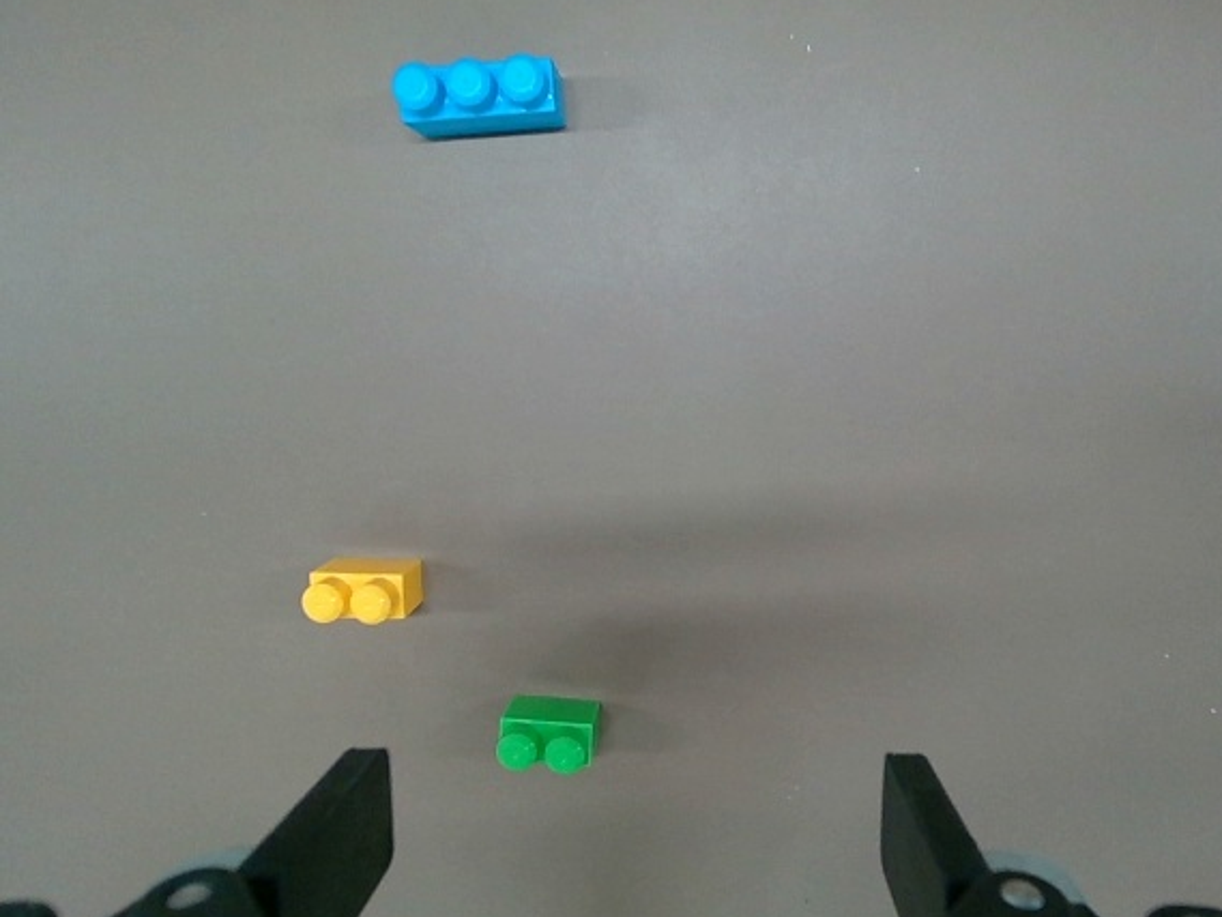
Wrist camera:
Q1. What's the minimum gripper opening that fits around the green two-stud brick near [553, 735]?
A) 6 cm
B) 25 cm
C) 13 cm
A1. A) 6 cm

